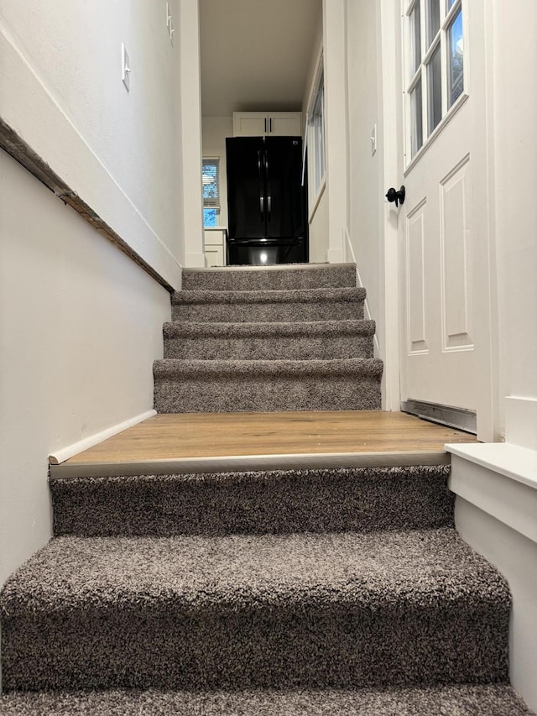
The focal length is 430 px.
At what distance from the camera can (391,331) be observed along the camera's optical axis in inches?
68.2

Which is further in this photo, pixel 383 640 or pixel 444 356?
pixel 444 356

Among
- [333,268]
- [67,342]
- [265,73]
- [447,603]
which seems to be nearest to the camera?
[447,603]

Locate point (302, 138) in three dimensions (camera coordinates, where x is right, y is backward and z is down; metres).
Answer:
(0.41, -5.16, -2.66)

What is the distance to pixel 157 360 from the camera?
1.72 metres

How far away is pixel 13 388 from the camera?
712 millimetres

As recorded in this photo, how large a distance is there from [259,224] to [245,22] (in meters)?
1.92

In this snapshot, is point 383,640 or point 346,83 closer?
point 383,640

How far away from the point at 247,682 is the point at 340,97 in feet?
10.2

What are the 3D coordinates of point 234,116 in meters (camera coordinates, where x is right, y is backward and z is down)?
(-0.43, -5.35, -3.03)

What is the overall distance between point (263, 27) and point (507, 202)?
4178 mm

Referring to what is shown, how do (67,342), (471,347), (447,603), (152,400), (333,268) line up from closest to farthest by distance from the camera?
(447,603) → (67,342) → (471,347) → (152,400) → (333,268)

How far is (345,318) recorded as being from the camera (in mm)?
2117

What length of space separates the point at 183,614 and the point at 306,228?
15.7ft

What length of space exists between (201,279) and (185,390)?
88cm

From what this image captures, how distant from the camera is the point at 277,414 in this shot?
1.58 m

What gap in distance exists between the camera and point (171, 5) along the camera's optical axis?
2385 millimetres

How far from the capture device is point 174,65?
8.12ft

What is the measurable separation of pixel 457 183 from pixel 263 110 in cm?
496

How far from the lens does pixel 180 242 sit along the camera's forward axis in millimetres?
2521

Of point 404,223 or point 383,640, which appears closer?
point 383,640

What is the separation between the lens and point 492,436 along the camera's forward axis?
1001 mm

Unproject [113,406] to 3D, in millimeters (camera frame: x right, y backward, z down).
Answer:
(-445, -1225, 140)
